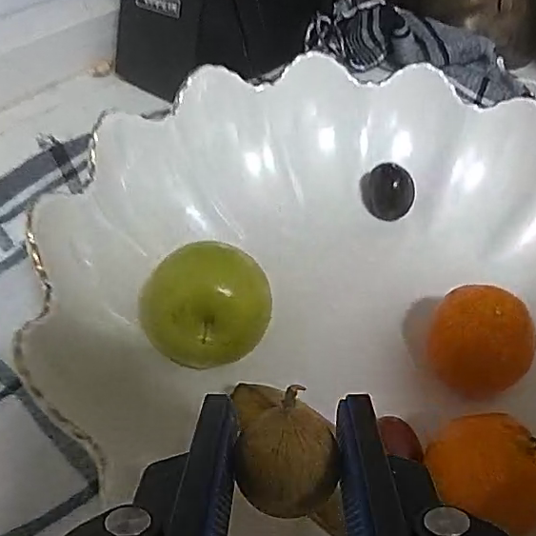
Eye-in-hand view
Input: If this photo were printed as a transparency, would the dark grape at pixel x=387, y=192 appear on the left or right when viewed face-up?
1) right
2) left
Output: 1)
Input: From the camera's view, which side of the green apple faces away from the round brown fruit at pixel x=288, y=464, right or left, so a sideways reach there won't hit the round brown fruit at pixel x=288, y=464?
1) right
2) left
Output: 2)
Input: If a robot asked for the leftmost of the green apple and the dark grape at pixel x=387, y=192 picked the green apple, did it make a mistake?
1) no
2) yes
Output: 1)
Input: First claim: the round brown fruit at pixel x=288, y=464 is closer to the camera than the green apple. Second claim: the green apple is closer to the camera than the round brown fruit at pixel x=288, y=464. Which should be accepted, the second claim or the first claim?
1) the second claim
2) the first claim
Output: 2)
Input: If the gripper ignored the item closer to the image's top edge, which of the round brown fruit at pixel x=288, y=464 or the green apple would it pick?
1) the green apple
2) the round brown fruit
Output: 2)
